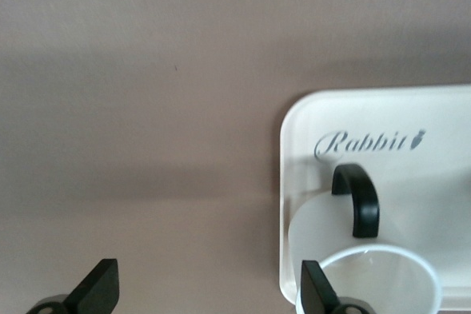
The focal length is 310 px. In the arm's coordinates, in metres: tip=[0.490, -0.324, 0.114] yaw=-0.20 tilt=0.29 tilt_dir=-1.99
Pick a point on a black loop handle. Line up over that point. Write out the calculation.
Black loop handle: pixel (358, 199)
Spot straight below the gripper: (225, 180)
Error right in the image ≈ 0.092 m
Error up in the image ≈ 0.020 m, after correcting for the viewing angle (in raw pixels, the point is below the landing spot)
Image right, in the arm's axes = (cos(yaw), sin(yaw)) = (cos(-0.20), sin(-0.20)) = (0.980, -0.199)
Image up, in the arm's axes = (-sin(yaw), cos(yaw)) = (0.199, 0.980)
Move = error right × image right + error up × image up = 0.092 × (0.980, -0.199) + 0.020 × (0.199, 0.980) = (0.094, 0.001) m
Target = tip + move = (0.490, -0.324) + (0.094, 0.001) = (0.584, -0.323) m
Length of the move = √(0.094² + 0.001²) = 0.094 m
Lined up already (within 0.02 m)? 0.094 ≥ 0.02, so no
